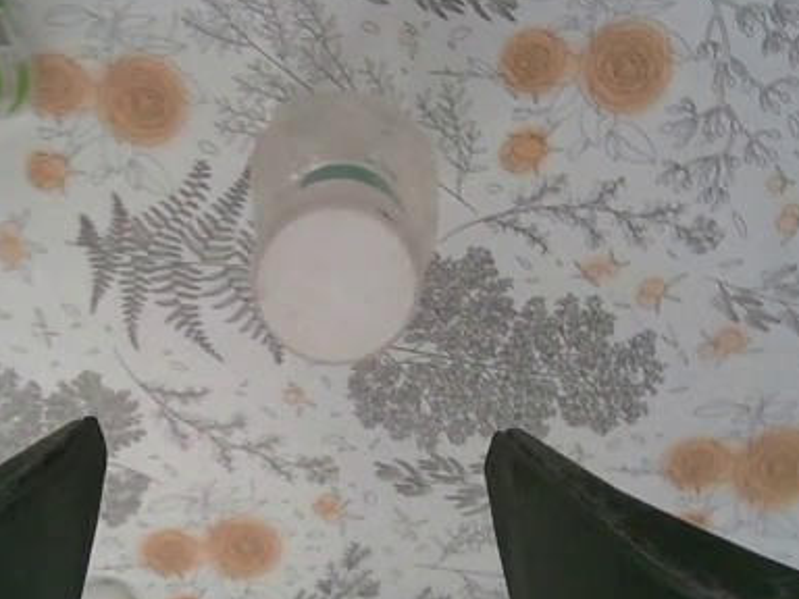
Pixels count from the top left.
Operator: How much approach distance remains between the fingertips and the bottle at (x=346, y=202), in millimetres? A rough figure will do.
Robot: 56 mm.
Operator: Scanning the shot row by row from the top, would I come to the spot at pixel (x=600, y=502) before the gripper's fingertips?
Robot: No.
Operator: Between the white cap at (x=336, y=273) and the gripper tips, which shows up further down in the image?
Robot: The gripper tips.
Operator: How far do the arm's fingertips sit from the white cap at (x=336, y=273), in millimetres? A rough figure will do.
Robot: 49 mm.
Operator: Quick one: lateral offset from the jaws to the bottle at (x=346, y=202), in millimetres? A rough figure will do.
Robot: Right 11 mm.
